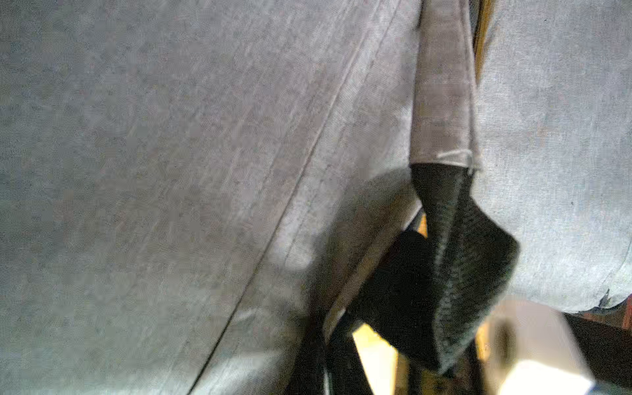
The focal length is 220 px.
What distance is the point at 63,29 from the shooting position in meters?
0.061

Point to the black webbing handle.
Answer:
(471,273)

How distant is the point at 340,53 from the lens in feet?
0.261

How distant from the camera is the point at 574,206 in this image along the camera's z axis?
24.9 centimetres

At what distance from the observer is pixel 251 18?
73 millimetres

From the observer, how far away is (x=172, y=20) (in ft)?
0.221

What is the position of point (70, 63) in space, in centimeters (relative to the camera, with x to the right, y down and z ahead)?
(-7.0, -3.5, 6.3)

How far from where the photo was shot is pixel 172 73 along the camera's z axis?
69 millimetres

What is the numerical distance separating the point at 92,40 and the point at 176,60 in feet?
0.071

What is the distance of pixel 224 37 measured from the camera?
0.233 ft

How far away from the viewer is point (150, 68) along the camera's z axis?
67 millimetres

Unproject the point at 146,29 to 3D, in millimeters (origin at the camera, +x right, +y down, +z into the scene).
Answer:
(-51, -47, 66)
